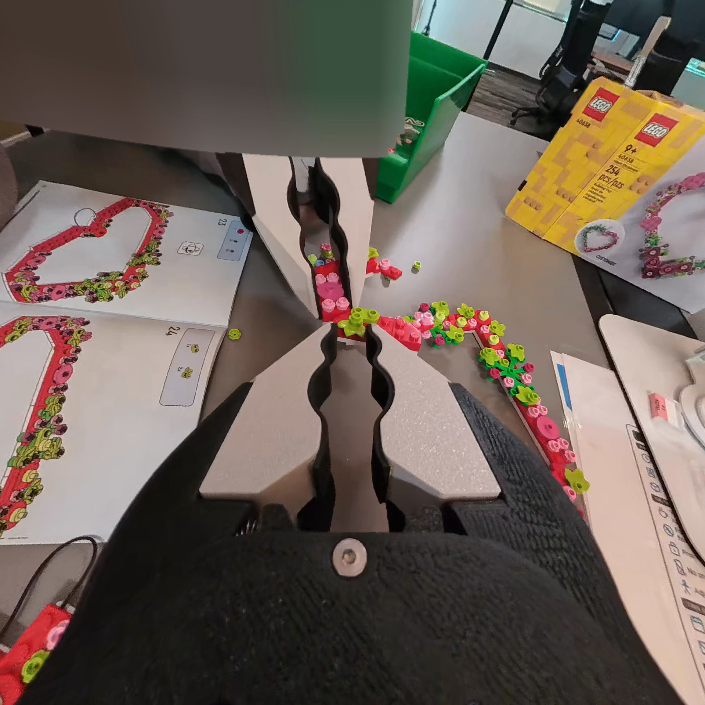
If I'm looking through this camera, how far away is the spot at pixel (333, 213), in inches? Somewhere near 7 in.
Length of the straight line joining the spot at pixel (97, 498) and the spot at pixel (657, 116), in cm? Close to 50 cm.
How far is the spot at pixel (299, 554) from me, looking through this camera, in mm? It's roughly 51 mm from the lens.
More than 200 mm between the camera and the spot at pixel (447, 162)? yes
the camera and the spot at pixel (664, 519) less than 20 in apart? yes
